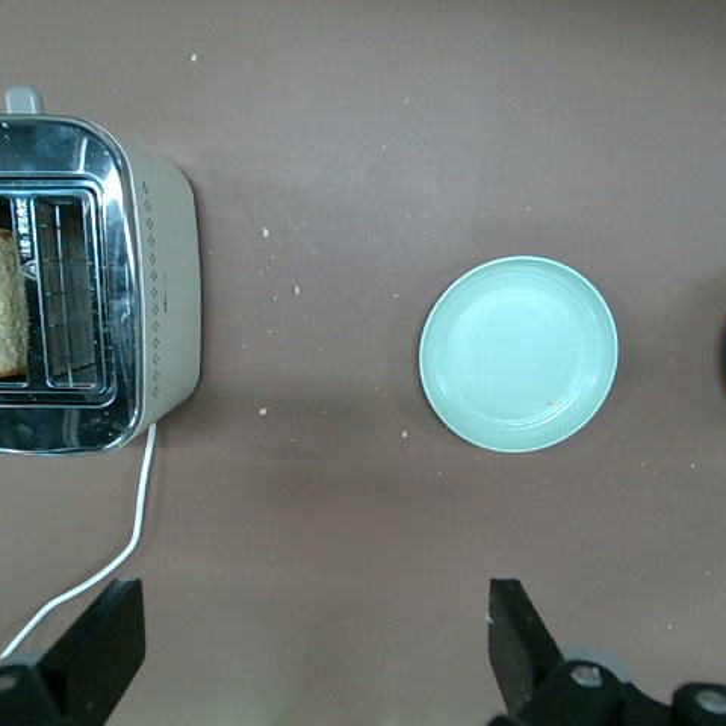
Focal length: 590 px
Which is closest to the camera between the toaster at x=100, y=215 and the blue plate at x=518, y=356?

the toaster

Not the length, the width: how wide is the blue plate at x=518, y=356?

0.20 metres

